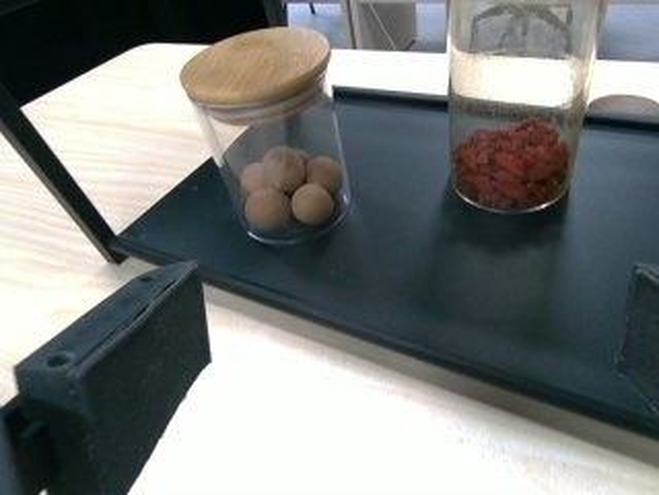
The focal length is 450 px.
Seen from the camera, of point [427, 192] and point [165, 473] the further one is point [427, 192].
As the crow flies, point [427, 192] to point [147, 170] is 21 cm.
The distance separating point [583, 403] and point [165, 473] is roughly 16 cm.
Looking through the camera, point [583, 403] is about 15 cm away.
The estimated depth of point [147, 170] from the camera is 34 cm.
From the lens, point [484, 118] is about 20 cm away.
The range from the camera to point [297, 312] is 20 cm.
